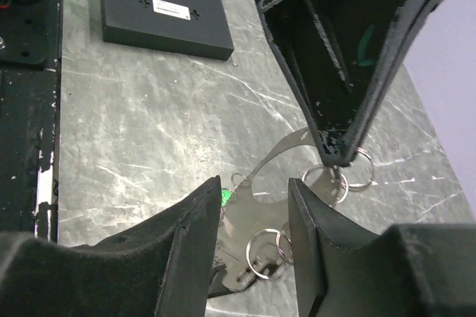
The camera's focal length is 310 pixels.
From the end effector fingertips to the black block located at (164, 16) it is 12.3 in.
